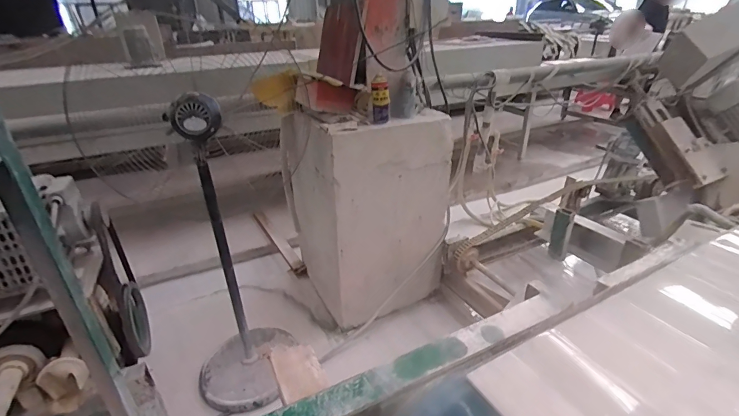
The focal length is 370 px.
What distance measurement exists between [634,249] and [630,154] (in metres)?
1.45

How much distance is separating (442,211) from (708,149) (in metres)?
0.94

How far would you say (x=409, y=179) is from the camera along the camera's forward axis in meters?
1.52

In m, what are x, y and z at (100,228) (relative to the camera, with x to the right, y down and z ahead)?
(-0.661, 0.050, 0.917)

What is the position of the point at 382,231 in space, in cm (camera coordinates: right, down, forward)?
(5.2, 9.6, 155.4)

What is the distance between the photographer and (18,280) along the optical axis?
803mm

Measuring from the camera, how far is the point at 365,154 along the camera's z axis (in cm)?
137.9

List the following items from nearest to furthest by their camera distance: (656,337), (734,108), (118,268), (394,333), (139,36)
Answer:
(656,337) < (118,268) < (734,108) < (394,333) < (139,36)

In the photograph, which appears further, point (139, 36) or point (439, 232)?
point (139, 36)

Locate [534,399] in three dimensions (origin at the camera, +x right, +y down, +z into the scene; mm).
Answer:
(260, 301, 588)

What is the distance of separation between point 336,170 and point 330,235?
49.9 cm

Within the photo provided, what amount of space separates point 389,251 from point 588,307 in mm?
906

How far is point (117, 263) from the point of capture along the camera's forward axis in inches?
39.70

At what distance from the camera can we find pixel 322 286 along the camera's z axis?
1865 mm

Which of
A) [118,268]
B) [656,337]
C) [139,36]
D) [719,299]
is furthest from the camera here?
[139,36]

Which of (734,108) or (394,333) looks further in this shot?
(394,333)

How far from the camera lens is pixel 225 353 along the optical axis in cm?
154.2

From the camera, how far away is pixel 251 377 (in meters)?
1.45

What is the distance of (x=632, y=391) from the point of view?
592 millimetres

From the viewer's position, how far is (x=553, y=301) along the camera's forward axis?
2.713 ft

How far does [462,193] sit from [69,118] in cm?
217.2

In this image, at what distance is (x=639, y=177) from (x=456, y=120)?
4.017 feet

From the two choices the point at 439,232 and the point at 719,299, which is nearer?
the point at 719,299
